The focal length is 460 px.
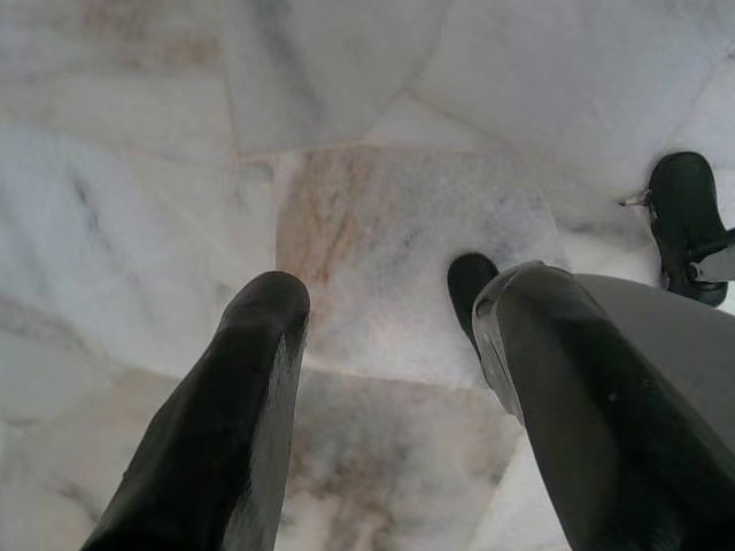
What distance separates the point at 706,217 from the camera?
1.718 ft

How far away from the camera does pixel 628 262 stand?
58.6cm

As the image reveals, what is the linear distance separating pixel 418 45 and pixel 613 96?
24.9 centimetres

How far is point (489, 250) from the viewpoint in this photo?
0.599m

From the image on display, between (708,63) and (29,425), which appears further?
(29,425)

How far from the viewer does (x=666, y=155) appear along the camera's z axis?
566mm

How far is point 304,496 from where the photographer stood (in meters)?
0.699

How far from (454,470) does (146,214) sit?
57.1 centimetres

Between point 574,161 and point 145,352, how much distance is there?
662 mm

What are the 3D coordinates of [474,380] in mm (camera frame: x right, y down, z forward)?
(147, 142, 632)

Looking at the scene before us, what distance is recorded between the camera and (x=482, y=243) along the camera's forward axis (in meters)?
0.598

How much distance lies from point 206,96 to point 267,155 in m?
0.113

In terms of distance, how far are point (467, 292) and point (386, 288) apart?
0.112 m

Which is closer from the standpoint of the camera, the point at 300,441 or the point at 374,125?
the point at 374,125

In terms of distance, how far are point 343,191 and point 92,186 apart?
14.36 inches

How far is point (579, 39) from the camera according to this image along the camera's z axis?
1.818ft

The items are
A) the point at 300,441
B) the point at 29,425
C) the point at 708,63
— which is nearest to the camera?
the point at 708,63

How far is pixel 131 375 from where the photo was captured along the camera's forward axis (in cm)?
70.8

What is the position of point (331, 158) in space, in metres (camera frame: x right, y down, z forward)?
(-0.048, -0.154, 0.604)

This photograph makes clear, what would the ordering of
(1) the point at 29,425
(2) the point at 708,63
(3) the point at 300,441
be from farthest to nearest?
(1) the point at 29,425 → (3) the point at 300,441 → (2) the point at 708,63

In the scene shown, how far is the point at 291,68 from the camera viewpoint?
0.594 meters

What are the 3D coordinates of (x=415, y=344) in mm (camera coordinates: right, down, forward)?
(65, 94, 633)

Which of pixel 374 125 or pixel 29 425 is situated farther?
pixel 29 425
